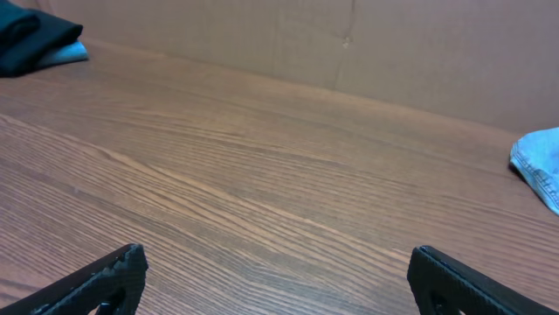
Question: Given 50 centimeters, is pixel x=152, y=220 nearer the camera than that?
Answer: Yes

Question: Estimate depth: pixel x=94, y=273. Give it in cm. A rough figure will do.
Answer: Roughly 7 centimeters

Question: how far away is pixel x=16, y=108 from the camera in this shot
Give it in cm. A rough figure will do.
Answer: Roughly 46 centimeters

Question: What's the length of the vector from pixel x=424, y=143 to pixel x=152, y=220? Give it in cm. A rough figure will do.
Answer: Roughly 43 centimeters

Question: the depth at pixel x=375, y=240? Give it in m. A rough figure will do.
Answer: Roughly 0.30 meters

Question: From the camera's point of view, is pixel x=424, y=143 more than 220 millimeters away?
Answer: Yes

